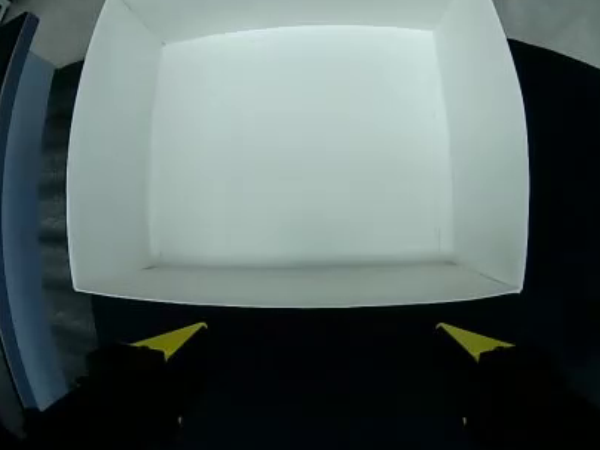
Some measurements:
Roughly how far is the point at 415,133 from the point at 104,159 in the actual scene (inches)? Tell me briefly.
The vector from the point at 415,133 to the point at 104,159 has a length of 13.4in.
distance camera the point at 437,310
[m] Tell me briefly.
Measured from the camera, the point at 437,310 is 0.342m away.
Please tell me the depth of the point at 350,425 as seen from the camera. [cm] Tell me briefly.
In camera coordinates, the point at 350,425 has a depth of 35.4cm.
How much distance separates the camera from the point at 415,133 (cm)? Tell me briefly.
The camera sees the point at 415,133 at a depth of 33.4cm.
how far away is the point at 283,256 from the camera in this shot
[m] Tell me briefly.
Relative to the camera, the point at 283,256 sits at a depth of 0.351m.
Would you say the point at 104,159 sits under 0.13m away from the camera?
no
